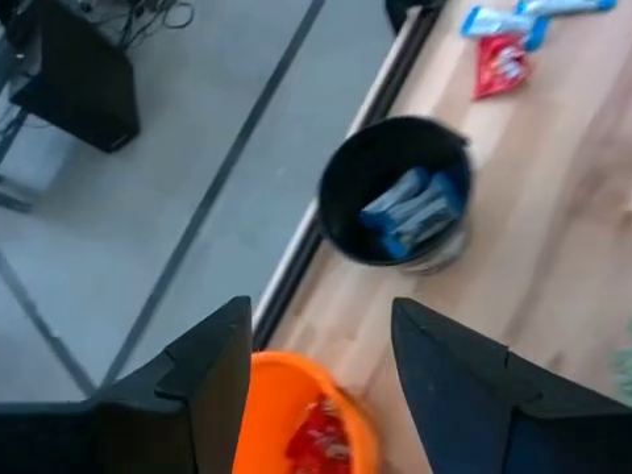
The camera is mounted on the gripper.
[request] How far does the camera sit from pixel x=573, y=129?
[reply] Estimated at 0.452 metres.
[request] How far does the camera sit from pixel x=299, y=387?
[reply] Estimated at 0.433 metres.
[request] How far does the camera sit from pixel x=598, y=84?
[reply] Estimated at 0.454 metres.
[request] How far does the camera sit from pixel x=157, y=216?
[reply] Estimated at 1.974 metres.
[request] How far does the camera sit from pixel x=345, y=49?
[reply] Estimated at 1.739 metres.
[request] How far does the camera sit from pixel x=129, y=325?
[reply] Estimated at 1.847 metres.
